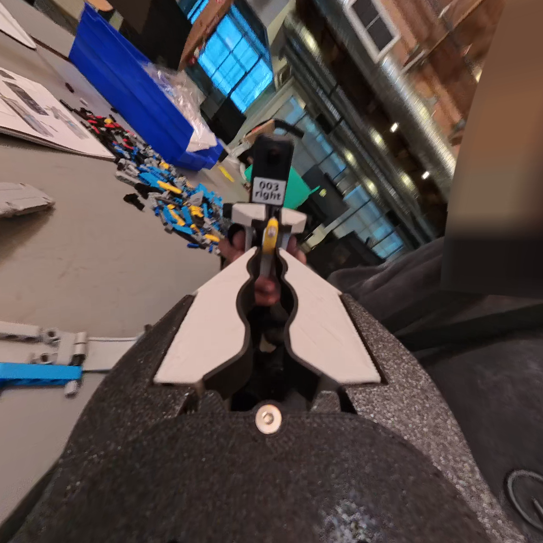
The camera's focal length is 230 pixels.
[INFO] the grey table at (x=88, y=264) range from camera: 20.1 centimeters.
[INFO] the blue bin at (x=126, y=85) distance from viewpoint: 45.8 centimeters.
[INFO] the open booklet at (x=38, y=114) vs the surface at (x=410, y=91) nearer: The open booklet at (x=38, y=114).
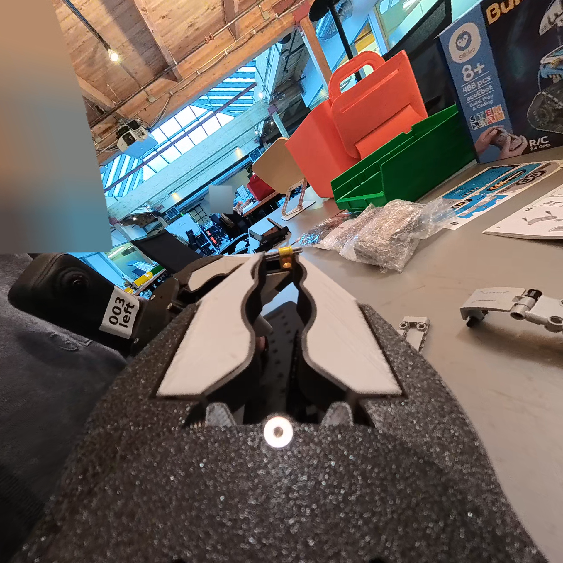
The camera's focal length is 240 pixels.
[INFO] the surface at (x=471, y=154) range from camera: 48.1 centimeters.
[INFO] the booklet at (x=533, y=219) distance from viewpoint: 25.1 centimeters.
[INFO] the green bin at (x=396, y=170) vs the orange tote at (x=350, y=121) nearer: The green bin.
